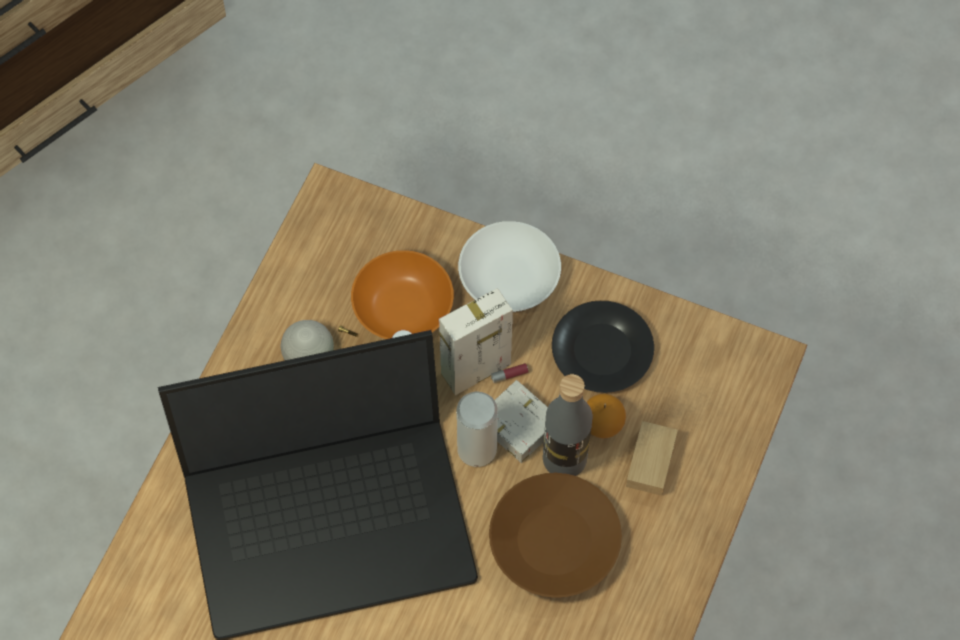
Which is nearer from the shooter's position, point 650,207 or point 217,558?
point 217,558

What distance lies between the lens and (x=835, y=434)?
3.555 m

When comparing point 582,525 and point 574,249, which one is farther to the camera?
point 574,249

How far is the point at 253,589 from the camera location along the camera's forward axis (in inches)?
103.72

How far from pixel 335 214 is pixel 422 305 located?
194 millimetres

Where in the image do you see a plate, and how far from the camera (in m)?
(603, 345), 2.803 m

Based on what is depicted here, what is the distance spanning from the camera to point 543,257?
9.361 ft

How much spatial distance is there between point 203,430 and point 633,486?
57.3 cm

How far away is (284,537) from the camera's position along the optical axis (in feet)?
8.749

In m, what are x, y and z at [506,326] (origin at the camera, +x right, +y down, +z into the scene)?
(0.035, 0.009, 2.677)

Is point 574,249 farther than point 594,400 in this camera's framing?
Yes

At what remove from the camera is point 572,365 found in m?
2.782

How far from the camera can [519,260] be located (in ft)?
9.393

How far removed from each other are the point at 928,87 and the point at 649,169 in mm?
570

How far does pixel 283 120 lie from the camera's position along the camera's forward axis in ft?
12.610

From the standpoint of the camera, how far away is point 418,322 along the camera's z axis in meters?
2.818

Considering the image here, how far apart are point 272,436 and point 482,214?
3.831 ft

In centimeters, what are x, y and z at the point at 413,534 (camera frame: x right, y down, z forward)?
(-8.7, 28.2, 266.9)
